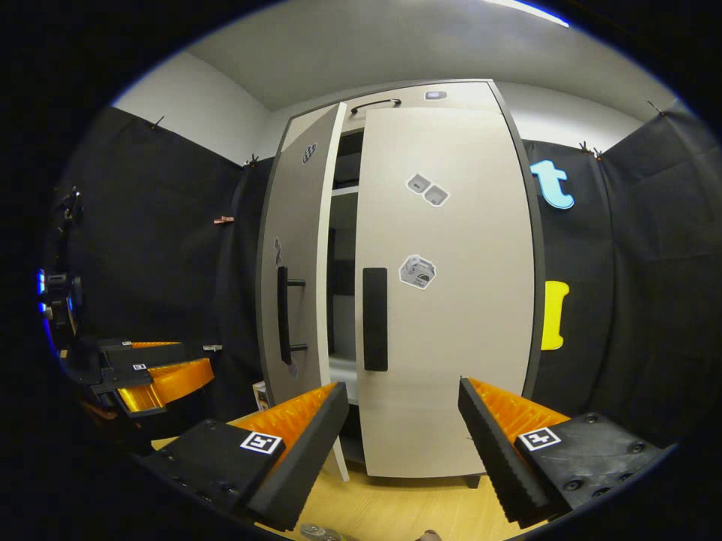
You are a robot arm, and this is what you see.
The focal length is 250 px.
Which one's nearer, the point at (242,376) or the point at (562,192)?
point at (562,192)
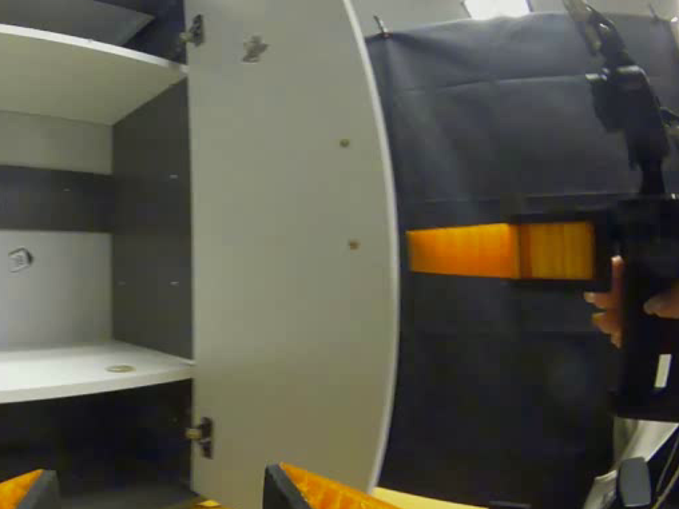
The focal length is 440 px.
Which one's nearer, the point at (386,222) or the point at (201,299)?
point at (386,222)
